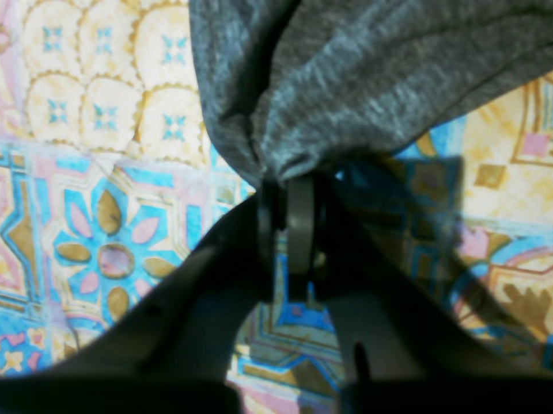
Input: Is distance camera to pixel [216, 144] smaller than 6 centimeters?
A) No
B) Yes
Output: A
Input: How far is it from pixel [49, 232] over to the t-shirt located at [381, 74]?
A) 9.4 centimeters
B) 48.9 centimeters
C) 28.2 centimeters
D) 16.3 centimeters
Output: D
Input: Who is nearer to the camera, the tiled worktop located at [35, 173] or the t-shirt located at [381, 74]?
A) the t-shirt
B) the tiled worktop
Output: A
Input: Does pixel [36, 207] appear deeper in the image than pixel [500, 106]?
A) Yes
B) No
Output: A
